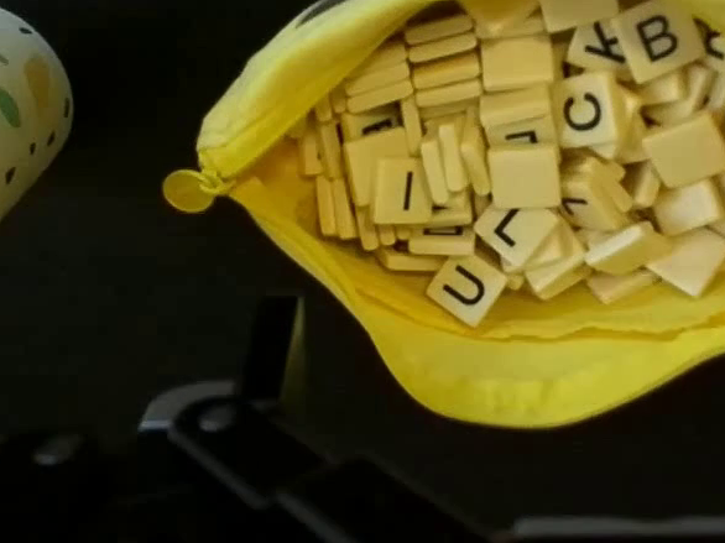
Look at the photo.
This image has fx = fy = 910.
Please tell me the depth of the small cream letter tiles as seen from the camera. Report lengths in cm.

24.8cm

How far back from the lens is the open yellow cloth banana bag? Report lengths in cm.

25.1cm

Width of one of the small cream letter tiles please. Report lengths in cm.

1.8cm

